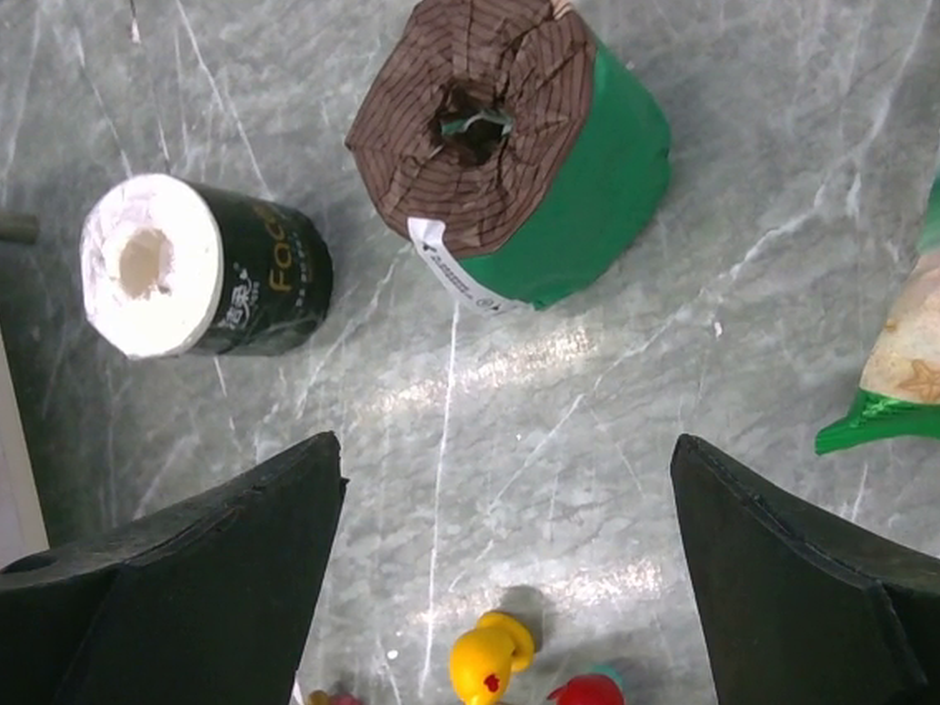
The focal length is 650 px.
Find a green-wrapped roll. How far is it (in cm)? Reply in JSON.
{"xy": [533, 143], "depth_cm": 25.7}
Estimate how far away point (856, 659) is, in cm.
6.5
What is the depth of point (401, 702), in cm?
42.4
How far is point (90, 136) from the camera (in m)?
0.50
